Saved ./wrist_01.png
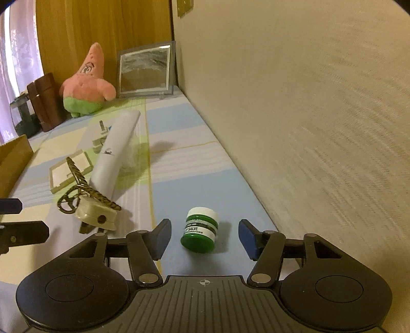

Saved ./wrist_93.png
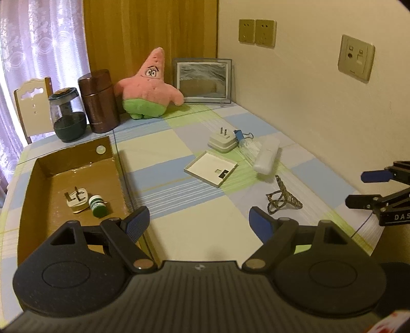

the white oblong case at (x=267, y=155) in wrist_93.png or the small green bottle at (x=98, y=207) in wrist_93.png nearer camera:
the small green bottle
